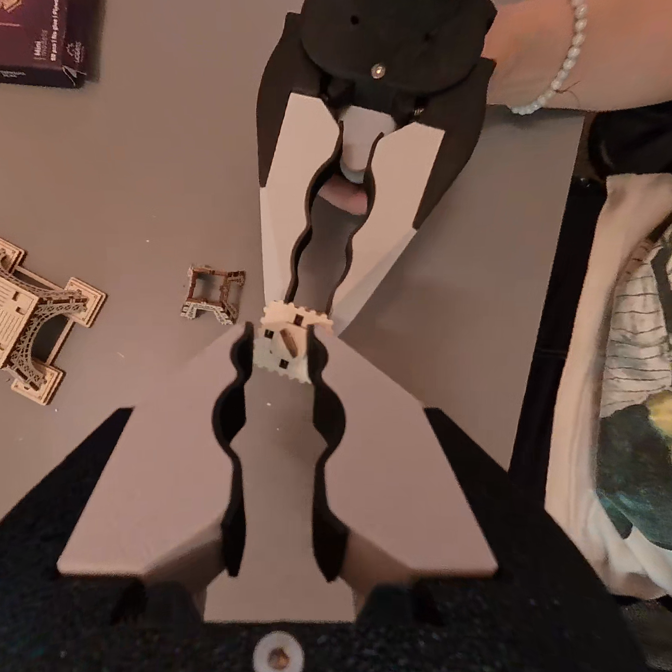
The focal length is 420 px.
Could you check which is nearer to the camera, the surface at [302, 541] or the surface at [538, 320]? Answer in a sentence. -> The surface at [302, 541] and the surface at [538, 320] differ in depth, and the closer of them is the surface at [302, 541].
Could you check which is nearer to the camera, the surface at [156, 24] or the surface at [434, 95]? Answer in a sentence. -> The surface at [156, 24] and the surface at [434, 95] differ in depth, and the closer of them is the surface at [434, 95].
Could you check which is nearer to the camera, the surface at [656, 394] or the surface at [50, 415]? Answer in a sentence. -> The surface at [656, 394] and the surface at [50, 415] differ in depth, and the closer of them is the surface at [50, 415].
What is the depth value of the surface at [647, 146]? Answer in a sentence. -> The surface at [647, 146] lies at roughly 47.1 inches from the camera.
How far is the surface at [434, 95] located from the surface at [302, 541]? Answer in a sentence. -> The distance separating the surface at [434, 95] and the surface at [302, 541] is roughly 10.4 inches.
